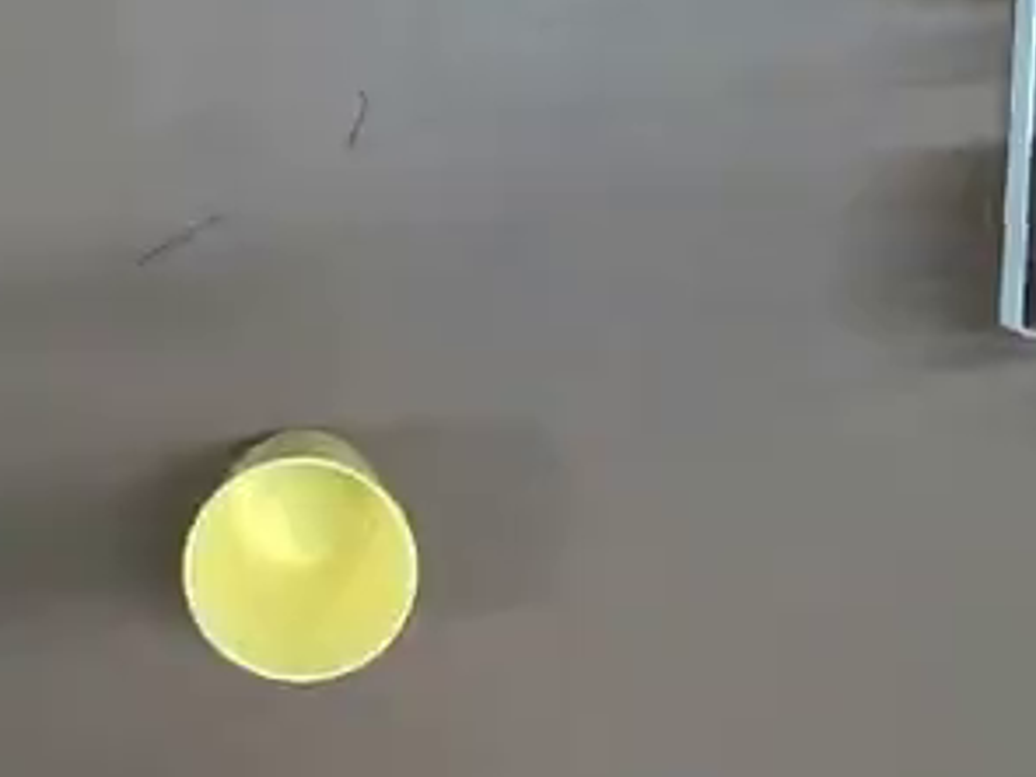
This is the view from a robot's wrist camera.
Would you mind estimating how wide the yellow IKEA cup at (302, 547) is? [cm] 7.7cm
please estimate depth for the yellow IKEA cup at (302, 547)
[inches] 18.6in
